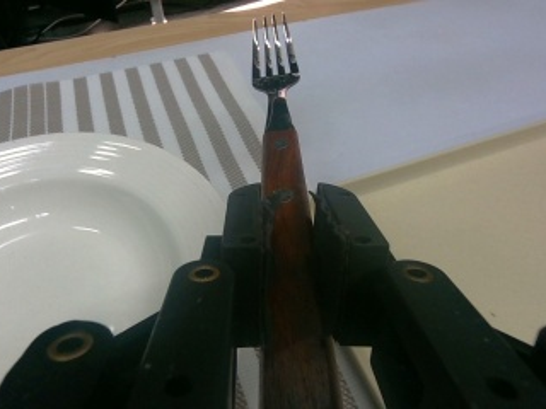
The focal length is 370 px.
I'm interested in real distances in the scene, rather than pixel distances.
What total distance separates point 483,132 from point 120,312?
0.919 ft

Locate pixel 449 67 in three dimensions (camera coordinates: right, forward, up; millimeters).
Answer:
(160, 343, 125)

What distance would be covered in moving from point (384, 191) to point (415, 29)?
239 millimetres

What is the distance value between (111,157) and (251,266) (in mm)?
164

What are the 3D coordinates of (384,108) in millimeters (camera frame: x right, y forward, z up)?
(89, 302, 77)

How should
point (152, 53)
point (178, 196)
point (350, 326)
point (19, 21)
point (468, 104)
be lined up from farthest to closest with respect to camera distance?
point (19, 21), point (152, 53), point (468, 104), point (178, 196), point (350, 326)

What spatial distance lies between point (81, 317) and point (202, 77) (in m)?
0.23

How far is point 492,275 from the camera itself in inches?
8.13

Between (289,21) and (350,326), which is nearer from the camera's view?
(350,326)

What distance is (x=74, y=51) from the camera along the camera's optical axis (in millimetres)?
384

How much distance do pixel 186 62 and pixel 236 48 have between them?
0.05 meters

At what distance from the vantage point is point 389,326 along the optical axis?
0.225 feet

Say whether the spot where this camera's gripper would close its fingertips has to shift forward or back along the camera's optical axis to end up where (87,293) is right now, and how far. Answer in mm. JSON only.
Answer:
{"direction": "forward", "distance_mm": 71}

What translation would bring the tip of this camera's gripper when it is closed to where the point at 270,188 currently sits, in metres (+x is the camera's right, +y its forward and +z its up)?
(-0.005, 0.018, 0.013)

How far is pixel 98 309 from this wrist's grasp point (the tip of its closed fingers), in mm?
121

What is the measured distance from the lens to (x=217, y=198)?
19.2cm

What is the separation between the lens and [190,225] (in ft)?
0.61

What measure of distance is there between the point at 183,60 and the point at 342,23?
0.576 feet

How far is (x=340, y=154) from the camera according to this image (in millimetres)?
267

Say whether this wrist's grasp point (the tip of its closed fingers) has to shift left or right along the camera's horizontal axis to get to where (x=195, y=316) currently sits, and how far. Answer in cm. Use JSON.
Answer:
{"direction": "left", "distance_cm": 1.7}

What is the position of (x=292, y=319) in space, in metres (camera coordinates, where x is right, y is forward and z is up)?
(0.004, 0.084, -0.026)

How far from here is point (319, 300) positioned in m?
0.09

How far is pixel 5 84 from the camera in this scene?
0.31 metres

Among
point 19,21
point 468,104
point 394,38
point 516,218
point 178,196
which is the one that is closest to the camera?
point 178,196

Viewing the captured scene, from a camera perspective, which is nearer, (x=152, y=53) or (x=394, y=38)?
(x=152, y=53)

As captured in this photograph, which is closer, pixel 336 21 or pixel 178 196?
pixel 178 196

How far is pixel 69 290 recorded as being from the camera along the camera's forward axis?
185 mm
